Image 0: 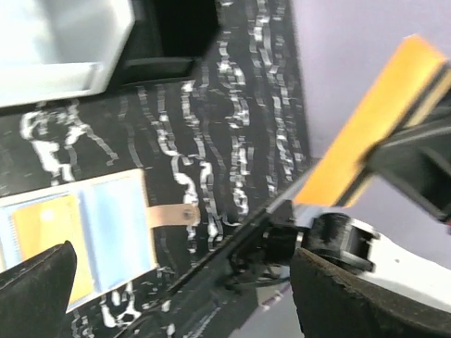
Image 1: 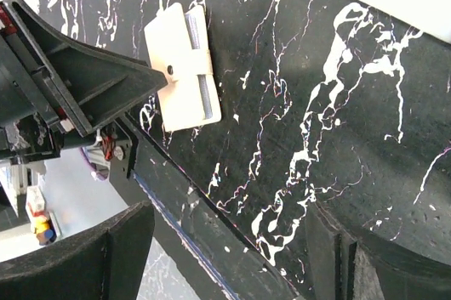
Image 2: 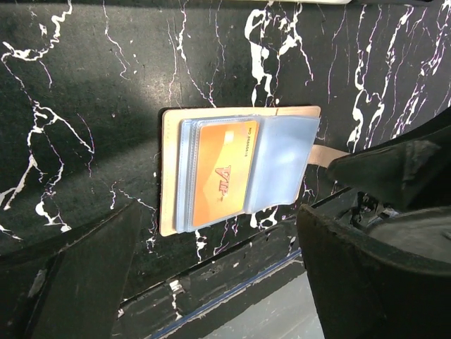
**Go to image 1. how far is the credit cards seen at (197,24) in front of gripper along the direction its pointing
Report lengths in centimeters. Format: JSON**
{"value_cm": 20.3}

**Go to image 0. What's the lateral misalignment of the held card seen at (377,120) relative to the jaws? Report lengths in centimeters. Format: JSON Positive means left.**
{"left_cm": -9.1}

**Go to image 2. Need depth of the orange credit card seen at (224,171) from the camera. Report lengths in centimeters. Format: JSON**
{"value_cm": 22.2}

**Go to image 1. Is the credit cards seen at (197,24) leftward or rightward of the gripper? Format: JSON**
{"value": "left"}

